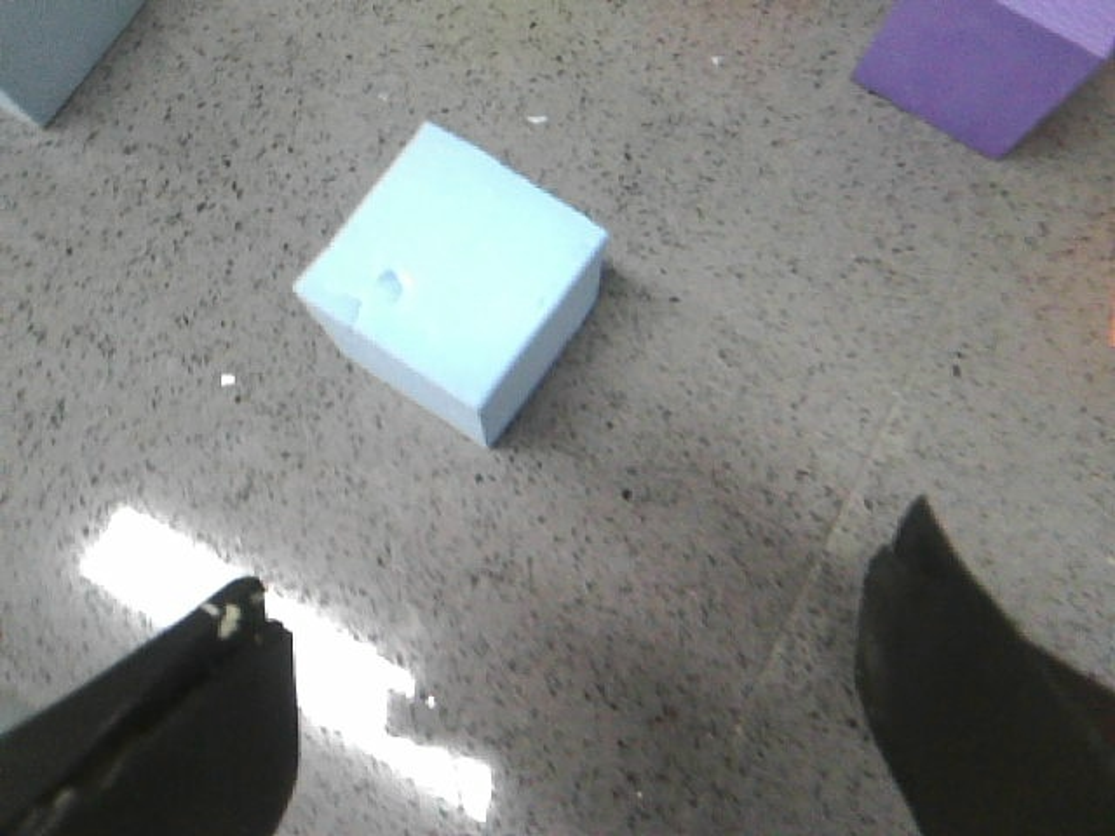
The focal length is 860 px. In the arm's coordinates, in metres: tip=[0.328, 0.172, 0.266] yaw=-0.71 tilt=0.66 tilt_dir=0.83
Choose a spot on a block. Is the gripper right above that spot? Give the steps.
Block: at (981, 68)
Spot straight below the gripper: (563, 653)
Gap right in the picture ≈ 0.136 m
Gap up in the picture ≈ 0.173 m
Picture right, in the arm's axes = (cos(yaw), sin(yaw)) = (cos(-0.71), sin(-0.71)) = (0.758, -0.652)
Picture up, in the arm's axes = (-sin(yaw), cos(yaw)) = (0.652, 0.758)
Move = gap right · picture right + gap up · picture up = 0.136 · (0.758, -0.652) + 0.173 · (0.652, 0.758) = (0.216, 0.042) m
Goal = tip + move = (0.328, 0.172) + (0.216, 0.042) = (0.544, 0.214) m
Distance to move = √(0.216² + 0.042²) = 0.220 m
Lined up (within 0.02 m)? 0.220 ≥ 0.02, so no
